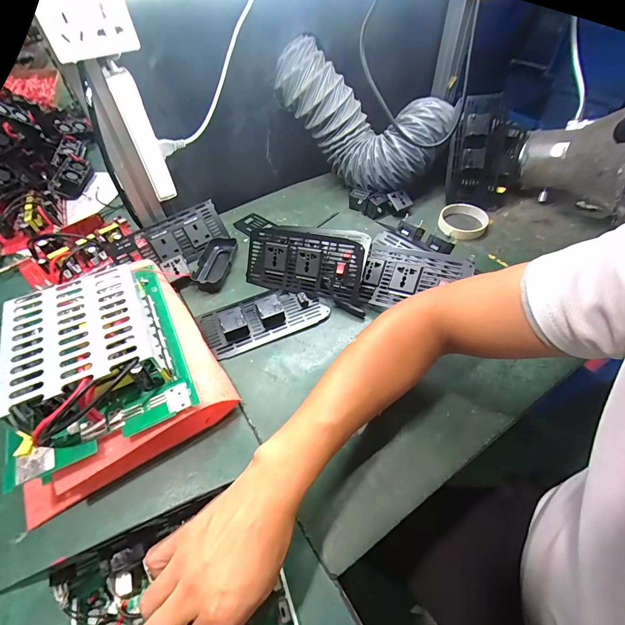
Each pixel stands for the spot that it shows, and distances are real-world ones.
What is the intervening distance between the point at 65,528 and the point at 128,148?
0.473m

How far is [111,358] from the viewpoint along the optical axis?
33.9 centimetres

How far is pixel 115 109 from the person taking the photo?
0.441 m

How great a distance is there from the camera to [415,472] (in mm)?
361

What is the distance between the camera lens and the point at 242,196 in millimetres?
697

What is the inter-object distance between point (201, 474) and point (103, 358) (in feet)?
0.533

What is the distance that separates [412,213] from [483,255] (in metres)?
0.160

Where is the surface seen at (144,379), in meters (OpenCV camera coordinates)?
(-0.184, 0.073, 0.364)

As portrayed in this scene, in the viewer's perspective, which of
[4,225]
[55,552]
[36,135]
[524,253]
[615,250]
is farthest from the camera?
[36,135]

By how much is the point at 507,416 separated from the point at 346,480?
7.99 inches

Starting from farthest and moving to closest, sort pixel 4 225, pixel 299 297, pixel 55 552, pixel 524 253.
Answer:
pixel 4 225 → pixel 524 253 → pixel 299 297 → pixel 55 552

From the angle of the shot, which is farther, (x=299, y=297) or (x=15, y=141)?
(x=15, y=141)

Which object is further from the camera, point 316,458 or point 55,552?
point 55,552

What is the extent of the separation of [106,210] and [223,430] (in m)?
0.579

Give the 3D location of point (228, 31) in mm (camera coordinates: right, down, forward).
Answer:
(-124, -414, 491)

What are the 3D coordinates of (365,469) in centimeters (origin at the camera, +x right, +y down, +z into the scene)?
(5.8, 17.3, 36.6)

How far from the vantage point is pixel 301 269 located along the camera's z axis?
0.506 m

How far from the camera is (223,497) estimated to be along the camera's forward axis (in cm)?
27.0

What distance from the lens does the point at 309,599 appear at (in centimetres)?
30.1

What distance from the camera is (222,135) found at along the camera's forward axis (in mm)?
613

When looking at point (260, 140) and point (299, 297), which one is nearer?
point (299, 297)

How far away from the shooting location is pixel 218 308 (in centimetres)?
51.7

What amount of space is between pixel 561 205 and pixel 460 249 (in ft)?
0.820
